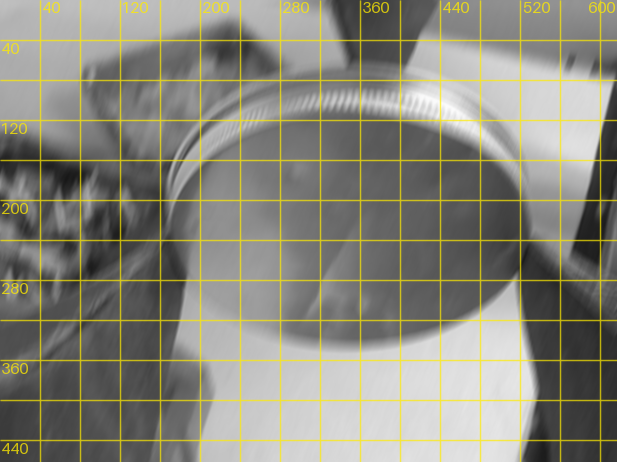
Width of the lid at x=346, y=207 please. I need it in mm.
75 millimetres
